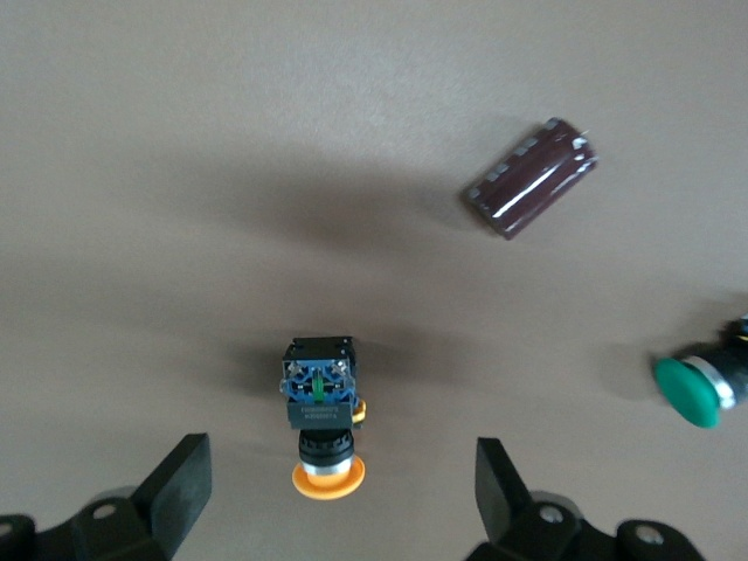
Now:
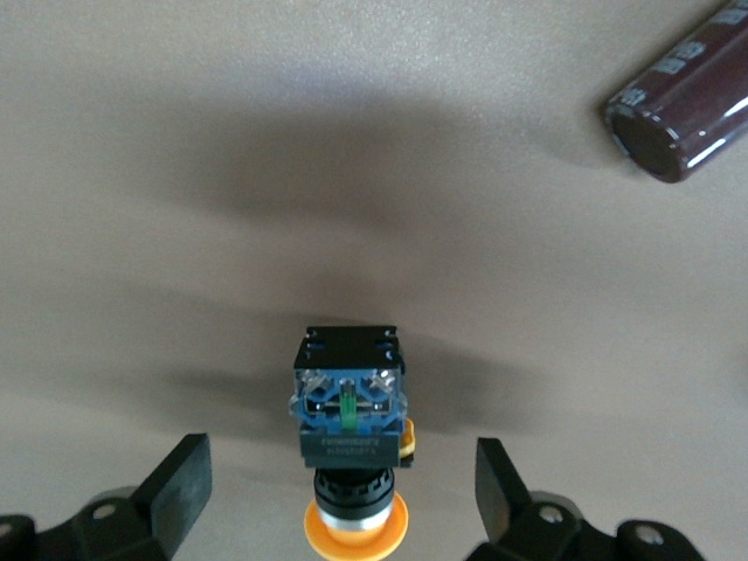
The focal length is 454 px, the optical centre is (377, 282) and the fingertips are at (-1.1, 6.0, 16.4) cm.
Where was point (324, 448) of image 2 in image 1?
[303, 414]
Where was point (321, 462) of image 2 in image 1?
[301, 425]
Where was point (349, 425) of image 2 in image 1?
[319, 398]
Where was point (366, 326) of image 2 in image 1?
[331, 336]
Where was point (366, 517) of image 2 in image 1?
[333, 464]
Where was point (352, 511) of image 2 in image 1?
[323, 460]
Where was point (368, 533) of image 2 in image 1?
[335, 477]
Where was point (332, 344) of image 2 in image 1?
[308, 346]
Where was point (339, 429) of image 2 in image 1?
[312, 401]
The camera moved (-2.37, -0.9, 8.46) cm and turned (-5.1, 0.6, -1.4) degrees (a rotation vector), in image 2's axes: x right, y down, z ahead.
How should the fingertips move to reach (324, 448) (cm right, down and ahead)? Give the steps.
Same point in image 1: (303, 414)
Lens distortion: small
With the camera's turn undone = (303, 414) rotated by (5.1, -0.6, 1.4) degrees = (297, 370)
Shift in y = 370 - 448 = -78 px
Pixels from centre = 370 - 282 = 88 px
Depth = (focal length * move down - pixels from centre * move ahead) / shift = (454 * (-0.9) - 88 * 8.46) / (-78) = (-408.6 - 744.48) / (-78) = -1153.08 / (-78) = 14.8 cm
Right of the camera = (x - centre x) * depth / focal length = (324 - 377) * 14.8 / 454 = -1.7 cm
Down from the camera = (y - centre y) * depth / focal length = (448 - 282) * 14.8 / 454 = 5.4 cm
From the fingertips = (right, down, depth) - fingertips = (-1.7, 5.4, 14.8) - (-1.1, 6.0, 16.4) = (-0.6, -0.6, -1.6) cm
Would the fingertips close on that exact spot? yes
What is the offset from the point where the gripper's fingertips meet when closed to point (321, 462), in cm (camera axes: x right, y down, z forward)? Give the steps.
Same point in image 1: (301, 425)
Lens distortion: small
With the camera's turn undone = (301, 425) rotated by (5.1, -0.6, 1.4) degrees = (295, 380)
Shift in y = 380 - 462 = -82 px
Pixels from centre = 380 - 282 = 98 px
Depth = (focal length * move down - pixels from centre * move ahead) / shift = (454 * (-0.9) - 98 * 8.46) / (-82) = (-408.6 - 829.08) / (-82) = -1237.68 / (-82) = 15.1 cm
Right of the camera = (x - centre x) * depth / focal length = (321 - 377) * 15.1 / 454 = -1.9 cm
Down from the camera = (y - centre y) * depth / focal length = (462 - 282) * 15.1 / 454 = 6.0 cm
From the fingertips = (right, down, depth) - fingertips = (-1.9, 6.0, 15.1) - (-1.1, 6.0, 16.4) = (-0.8, 0.0, -1.3) cm
Would the fingertips close on that exact spot? yes
